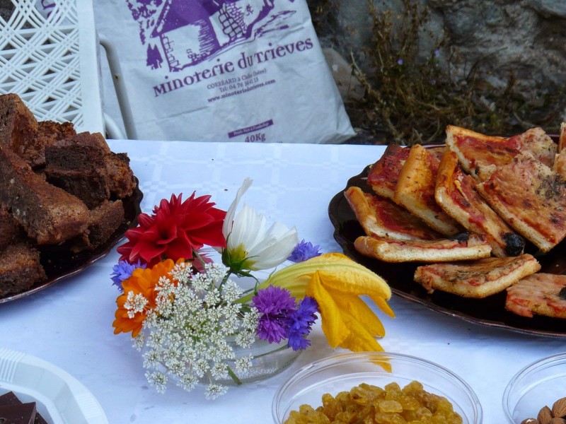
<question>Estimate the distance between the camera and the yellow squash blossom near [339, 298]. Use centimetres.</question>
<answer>About 74.5 centimetres.</answer>
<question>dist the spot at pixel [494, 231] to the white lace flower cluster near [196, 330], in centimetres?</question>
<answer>About 28.8 centimetres.</answer>
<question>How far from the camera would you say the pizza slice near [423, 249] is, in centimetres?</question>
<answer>About 82.7 centimetres.</answer>
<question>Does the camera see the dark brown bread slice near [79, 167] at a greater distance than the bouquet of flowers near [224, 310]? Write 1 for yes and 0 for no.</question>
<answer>1</answer>
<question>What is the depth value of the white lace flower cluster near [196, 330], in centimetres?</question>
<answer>About 71.0 centimetres.</answer>
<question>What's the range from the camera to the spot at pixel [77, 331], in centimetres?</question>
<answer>About 81.1 centimetres.</answer>
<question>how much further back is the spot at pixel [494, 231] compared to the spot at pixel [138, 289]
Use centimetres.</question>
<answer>About 12.6 centimetres.</answer>
